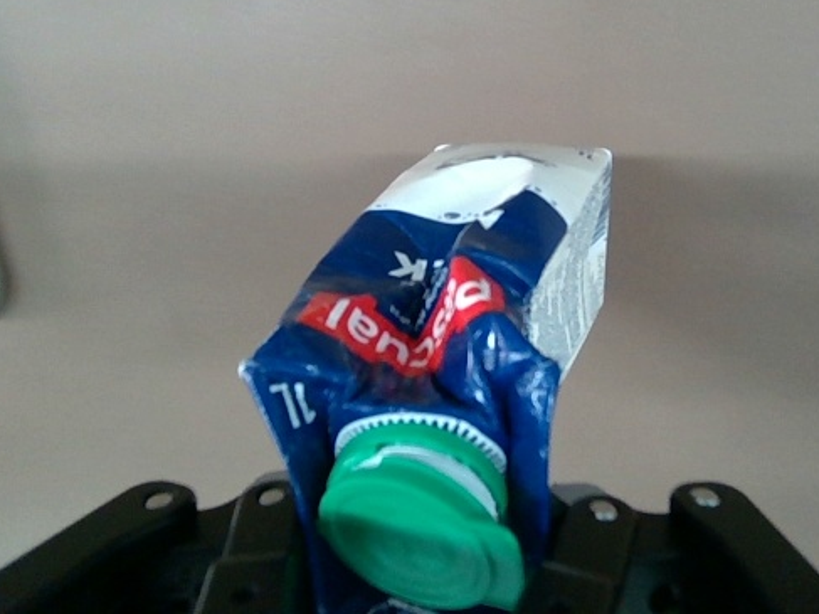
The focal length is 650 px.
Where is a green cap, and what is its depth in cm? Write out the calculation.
Pixel: (414, 500)
Edge pixels: (320, 513), (502, 517)
Apparent size = √((502 - 320)² + (517 - 513)²) = 182 px
Real size ≈ 2.7 cm
Distance from the camera = focal length · real size / apparent size = 650 · 2.7 / 182 = 9.6 cm
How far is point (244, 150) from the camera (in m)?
0.395
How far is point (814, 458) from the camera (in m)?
0.381
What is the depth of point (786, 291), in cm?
36.0
